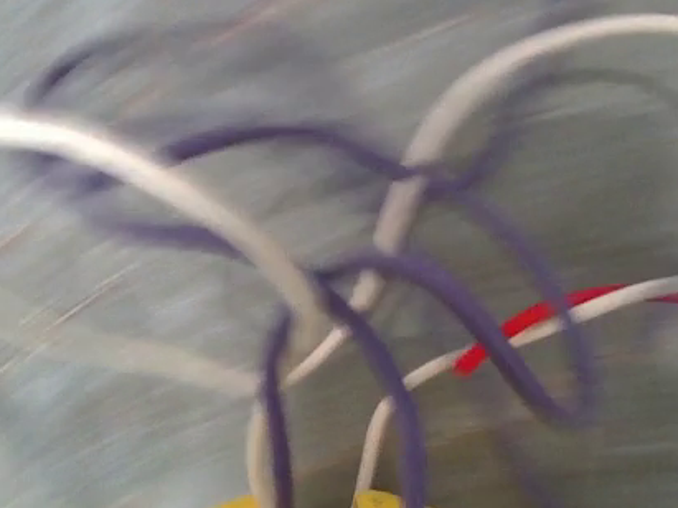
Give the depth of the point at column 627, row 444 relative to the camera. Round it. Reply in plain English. From the lens, the point at column 627, row 444 is about 8 cm away.
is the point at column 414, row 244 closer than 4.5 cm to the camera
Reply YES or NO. NO
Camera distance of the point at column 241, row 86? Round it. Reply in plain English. The distance between the lens and the point at column 241, row 86 is 9 cm.
